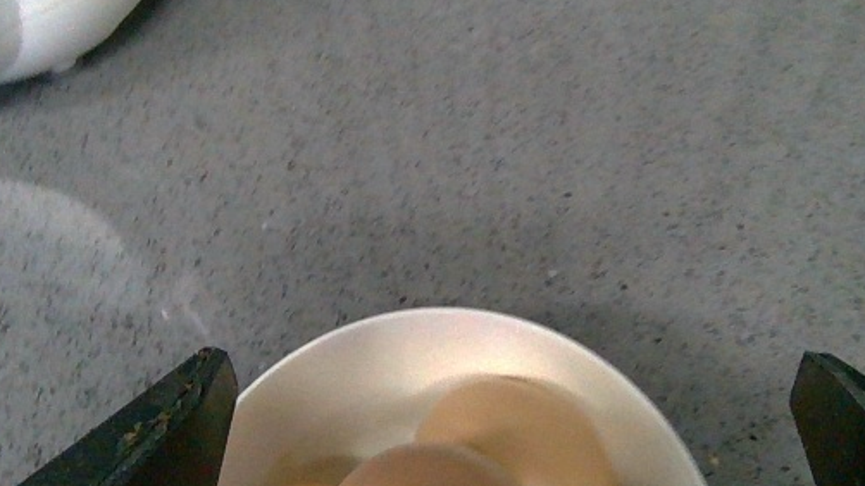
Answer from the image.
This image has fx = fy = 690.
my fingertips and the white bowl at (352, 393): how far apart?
8.4 centimeters

